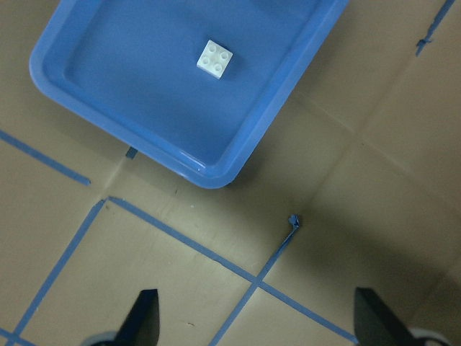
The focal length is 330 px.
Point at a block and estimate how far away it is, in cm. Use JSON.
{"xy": [215, 58], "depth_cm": 39.7}
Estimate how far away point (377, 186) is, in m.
0.455
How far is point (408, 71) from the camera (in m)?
0.436
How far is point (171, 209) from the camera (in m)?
0.440
